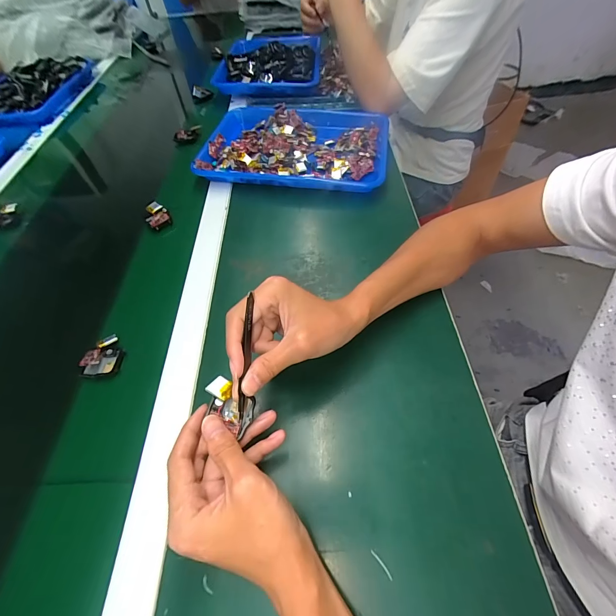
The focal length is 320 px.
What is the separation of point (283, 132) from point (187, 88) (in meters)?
0.998

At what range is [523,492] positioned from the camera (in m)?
0.409

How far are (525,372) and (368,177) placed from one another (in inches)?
35.80

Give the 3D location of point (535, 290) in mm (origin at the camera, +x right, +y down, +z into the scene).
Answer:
(863, -68, 1204)

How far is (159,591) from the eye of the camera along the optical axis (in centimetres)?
24.6

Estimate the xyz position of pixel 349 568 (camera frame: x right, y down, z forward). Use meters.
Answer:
(0.033, 0.207, 0.252)

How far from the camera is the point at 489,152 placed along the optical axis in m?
1.300

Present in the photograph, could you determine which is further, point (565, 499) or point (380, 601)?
point (565, 499)

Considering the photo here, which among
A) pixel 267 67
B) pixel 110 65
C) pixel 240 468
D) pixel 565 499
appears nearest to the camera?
pixel 240 468

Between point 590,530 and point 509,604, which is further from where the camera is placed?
point 590,530

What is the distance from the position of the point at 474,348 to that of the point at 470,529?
96.1 cm

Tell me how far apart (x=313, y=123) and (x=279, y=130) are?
7.4 cm

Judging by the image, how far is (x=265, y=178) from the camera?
20.66 inches

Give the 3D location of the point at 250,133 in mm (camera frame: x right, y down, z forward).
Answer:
(-110, -336, 610)

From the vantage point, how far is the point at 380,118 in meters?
0.619

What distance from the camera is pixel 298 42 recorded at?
862 millimetres

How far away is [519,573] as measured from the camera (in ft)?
0.812

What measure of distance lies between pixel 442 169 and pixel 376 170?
39.1cm

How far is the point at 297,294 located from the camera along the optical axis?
28.4 centimetres

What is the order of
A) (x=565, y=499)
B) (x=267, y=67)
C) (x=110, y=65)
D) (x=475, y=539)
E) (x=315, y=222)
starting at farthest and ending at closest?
(x=110, y=65), (x=267, y=67), (x=315, y=222), (x=565, y=499), (x=475, y=539)

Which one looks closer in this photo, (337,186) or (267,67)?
(337,186)

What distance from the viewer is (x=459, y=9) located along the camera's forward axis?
536 mm

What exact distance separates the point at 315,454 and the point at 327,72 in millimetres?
844
